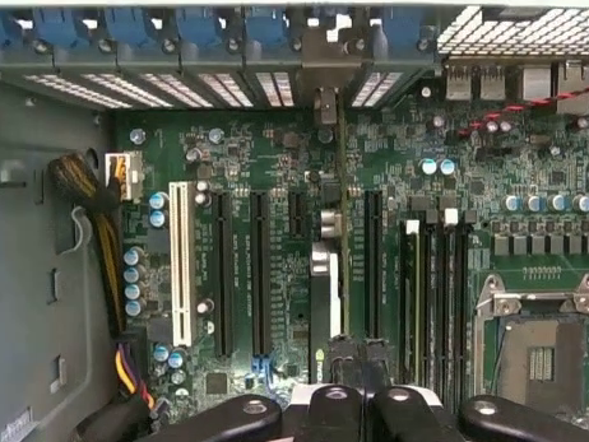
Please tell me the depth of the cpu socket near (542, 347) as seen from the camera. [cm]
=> 27.5 cm
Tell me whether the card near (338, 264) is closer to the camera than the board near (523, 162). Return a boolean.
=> True
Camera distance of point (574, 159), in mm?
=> 267 mm
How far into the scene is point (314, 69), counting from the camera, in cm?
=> 16.6 cm
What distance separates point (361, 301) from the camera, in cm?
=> 27.6 cm
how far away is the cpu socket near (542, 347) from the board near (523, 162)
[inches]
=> 4.1 in
